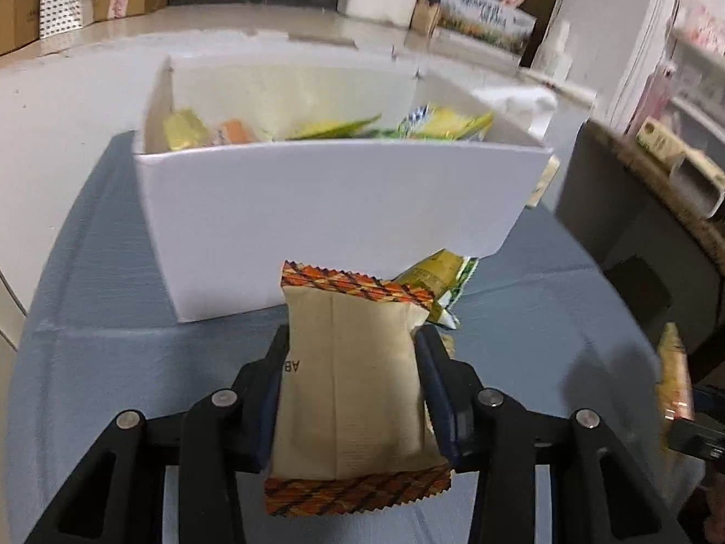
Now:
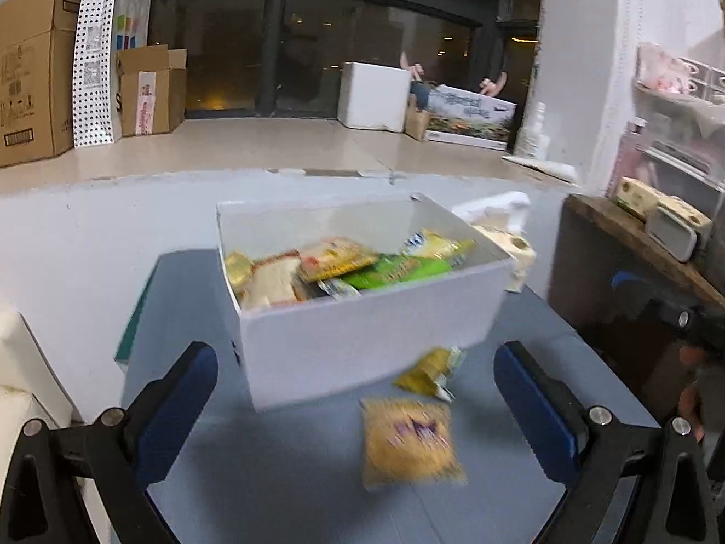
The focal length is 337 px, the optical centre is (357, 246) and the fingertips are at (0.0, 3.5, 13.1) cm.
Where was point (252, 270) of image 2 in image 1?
[203, 134]
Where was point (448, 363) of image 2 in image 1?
[458, 276]
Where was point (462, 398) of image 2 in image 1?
[470, 327]
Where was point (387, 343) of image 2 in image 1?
[370, 227]
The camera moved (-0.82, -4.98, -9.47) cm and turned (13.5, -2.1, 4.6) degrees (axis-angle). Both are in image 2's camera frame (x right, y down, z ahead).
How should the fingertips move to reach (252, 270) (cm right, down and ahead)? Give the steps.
Match in image 1: (203, 134)
Lens distortion: too large to triangulate
Depth by eye ≈ 34.2 cm
Right of the camera ≈ -11.1 cm
Down from the camera ≈ 2.5 cm
Offset = (right, down, depth) - fingertips = (-11.1, 2.5, 34.2) - (0.0, 3.5, 13.1) = (-11.1, -1.0, 21.1) cm
Between the fingers? no
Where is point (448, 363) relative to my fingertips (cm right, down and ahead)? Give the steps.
Match in image 1: (458, 276)
Lens distortion: too large to triangulate
Depth by eye ≈ 31.6 cm
Right of the camera ≈ 9.1 cm
Down from the camera ≈ 11.8 cm
Offset = (right, down, depth) - fingertips = (9.1, 11.8, 31.6) - (0.0, 3.5, 13.1) = (9.1, 8.3, 18.5) cm
Between the fingers? no
